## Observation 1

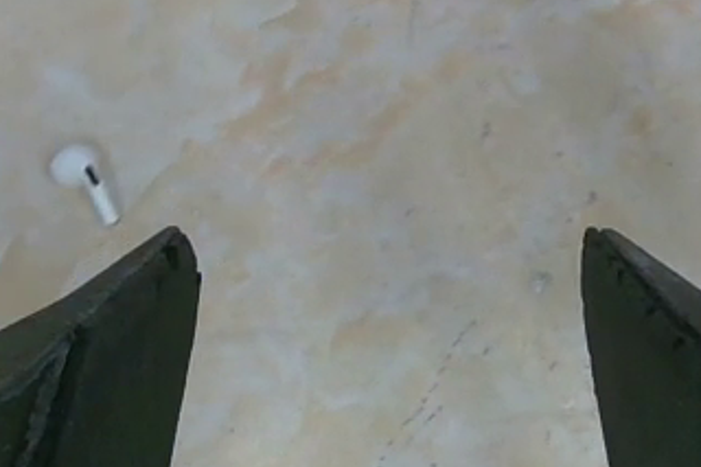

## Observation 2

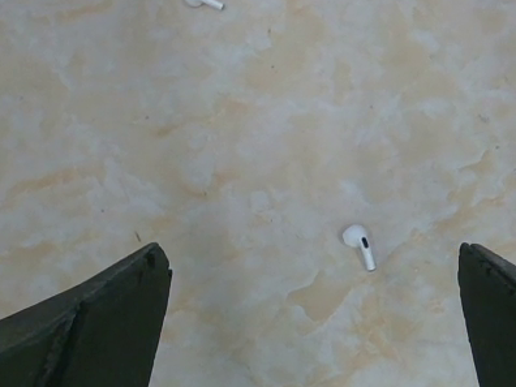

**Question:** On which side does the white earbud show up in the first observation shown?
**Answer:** left

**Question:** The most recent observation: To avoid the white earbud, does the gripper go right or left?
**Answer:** left

